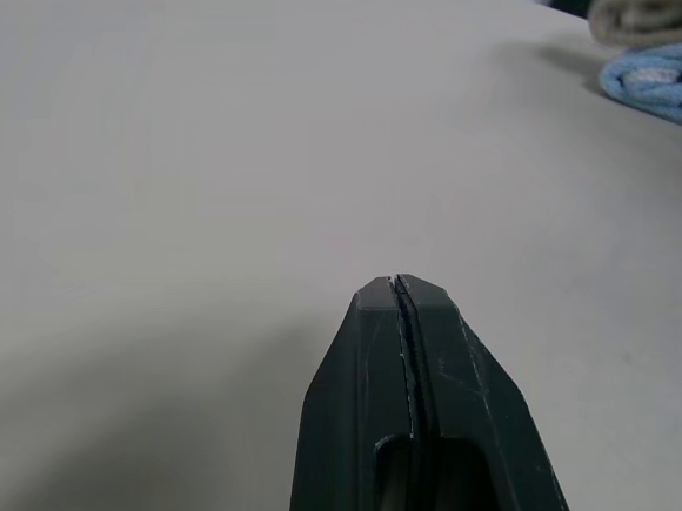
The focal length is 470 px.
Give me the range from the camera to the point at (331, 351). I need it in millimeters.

71

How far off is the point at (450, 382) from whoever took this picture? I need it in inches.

2.5

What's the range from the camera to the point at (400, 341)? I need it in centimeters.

7.0

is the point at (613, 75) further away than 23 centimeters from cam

Yes

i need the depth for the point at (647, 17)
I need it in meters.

0.308

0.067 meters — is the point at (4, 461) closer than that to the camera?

No

